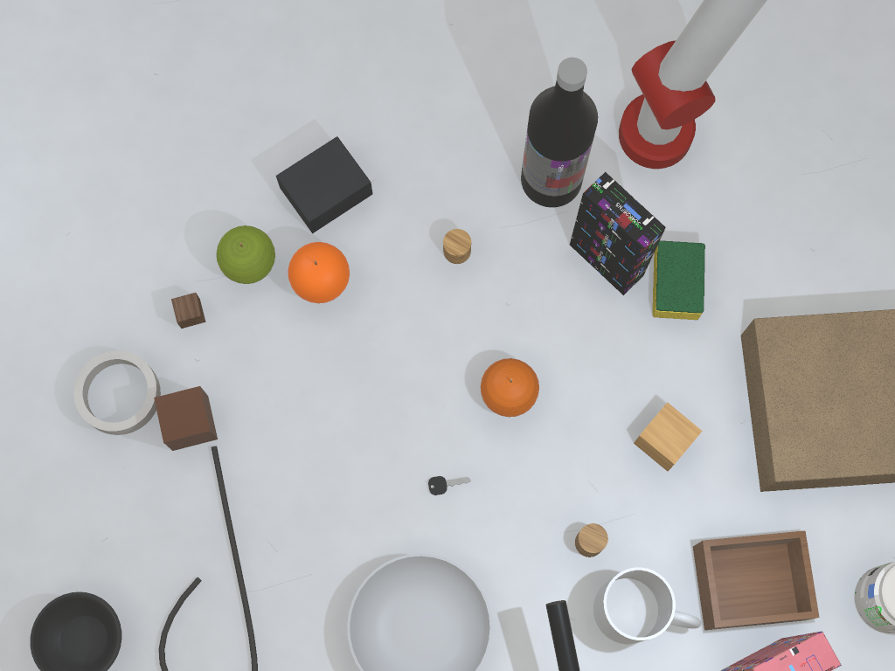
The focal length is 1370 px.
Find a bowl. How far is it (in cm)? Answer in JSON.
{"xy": [419, 618], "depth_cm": 154.9}
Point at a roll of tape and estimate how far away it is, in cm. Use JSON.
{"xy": [94, 370], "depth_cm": 161.0}
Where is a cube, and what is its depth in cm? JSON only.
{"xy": [185, 418], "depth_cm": 155.7}
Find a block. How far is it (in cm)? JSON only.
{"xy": [188, 310], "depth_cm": 161.5}
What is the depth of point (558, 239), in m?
1.668
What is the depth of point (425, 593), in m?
1.556
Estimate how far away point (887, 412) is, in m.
1.533
